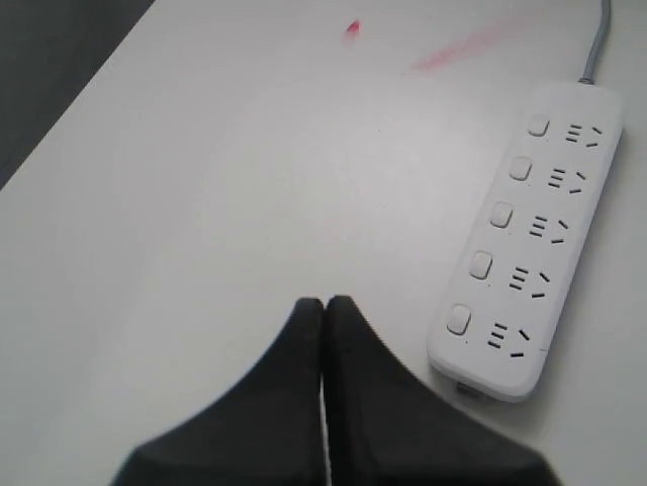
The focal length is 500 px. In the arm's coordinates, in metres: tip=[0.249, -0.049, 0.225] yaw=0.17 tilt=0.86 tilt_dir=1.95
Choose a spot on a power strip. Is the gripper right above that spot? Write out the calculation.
Power strip: pixel (531, 238)
Where the gripper would land: (413, 435)
Error right in the picture ≈ 0.093 m
Error up in the picture ≈ 0.122 m
Picture right, in the arm's axes = (cos(yaw), sin(yaw)) = (cos(0.17), sin(0.17)) = (0.986, 0.169)
Picture up, in the arm's axes = (-sin(yaw), cos(yaw)) = (-0.169, 0.986)
Move = error right * picture right + error up * picture up = 0.093 * (0.986, 0.169) + 0.122 * (-0.169, 0.986) = (0.071, 0.136) m
New position = tip + move = (0.249, -0.049) + (0.071, 0.136) = (0.320, 0.087) m
Distance to move = sqrt(0.071^2 + 0.136^2) = 0.153 m
Lined up (within 0.02 m)? 0.153 >= 0.02, so no
